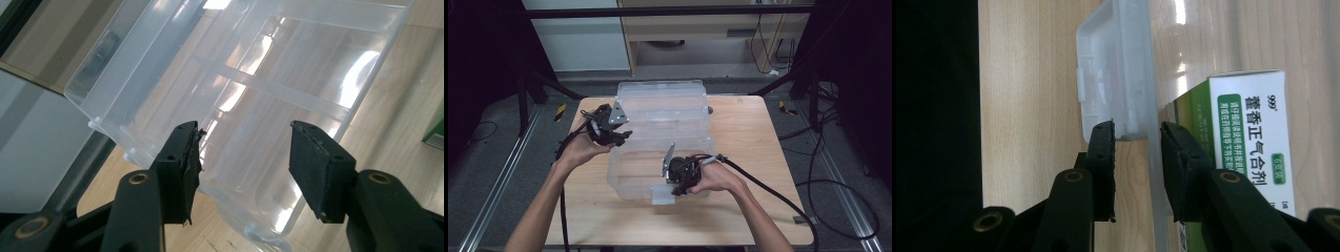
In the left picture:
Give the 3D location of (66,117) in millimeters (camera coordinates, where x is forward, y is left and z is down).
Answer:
(1224, 845, -47)

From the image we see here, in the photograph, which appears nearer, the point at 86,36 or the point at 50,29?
the point at 50,29

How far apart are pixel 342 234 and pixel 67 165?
1522 mm

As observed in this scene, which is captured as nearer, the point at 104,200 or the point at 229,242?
the point at 229,242

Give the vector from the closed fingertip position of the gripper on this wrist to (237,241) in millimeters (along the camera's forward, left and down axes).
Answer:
(179, -10, 141)

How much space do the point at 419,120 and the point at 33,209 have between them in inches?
68.48

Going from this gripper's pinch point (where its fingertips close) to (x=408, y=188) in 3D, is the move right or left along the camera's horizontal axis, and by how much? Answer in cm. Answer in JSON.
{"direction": "right", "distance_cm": 18.4}

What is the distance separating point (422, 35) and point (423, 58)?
33 millimetres

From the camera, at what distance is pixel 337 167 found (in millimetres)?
71

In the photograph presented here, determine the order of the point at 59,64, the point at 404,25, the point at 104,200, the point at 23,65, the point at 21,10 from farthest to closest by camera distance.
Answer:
1. the point at 59,64
2. the point at 23,65
3. the point at 21,10
4. the point at 104,200
5. the point at 404,25

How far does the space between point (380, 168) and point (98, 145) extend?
149.3 centimetres

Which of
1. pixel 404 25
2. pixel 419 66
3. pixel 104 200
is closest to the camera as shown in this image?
pixel 419 66

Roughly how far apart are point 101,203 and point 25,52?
101.6 centimetres

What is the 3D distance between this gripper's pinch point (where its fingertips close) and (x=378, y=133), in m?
0.228

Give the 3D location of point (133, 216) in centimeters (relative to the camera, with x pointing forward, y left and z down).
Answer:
(5.4, 2.1, 2.2)

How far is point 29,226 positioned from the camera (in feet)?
0.168

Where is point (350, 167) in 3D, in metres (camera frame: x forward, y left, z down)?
(0.071, -0.040, 0.013)

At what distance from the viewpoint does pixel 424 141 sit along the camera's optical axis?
0.782ft

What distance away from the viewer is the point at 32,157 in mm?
1185

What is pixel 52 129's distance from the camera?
1.201m

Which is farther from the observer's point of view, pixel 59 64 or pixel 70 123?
pixel 70 123

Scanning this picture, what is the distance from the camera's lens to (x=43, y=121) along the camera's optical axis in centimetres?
115.2

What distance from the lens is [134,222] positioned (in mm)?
52

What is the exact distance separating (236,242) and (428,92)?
0.287m

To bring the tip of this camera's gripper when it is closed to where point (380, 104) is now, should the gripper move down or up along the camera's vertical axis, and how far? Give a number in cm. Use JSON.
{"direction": "up", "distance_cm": 3.3}

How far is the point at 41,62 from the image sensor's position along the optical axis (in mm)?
1077

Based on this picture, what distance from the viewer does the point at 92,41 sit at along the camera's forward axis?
3.951 feet
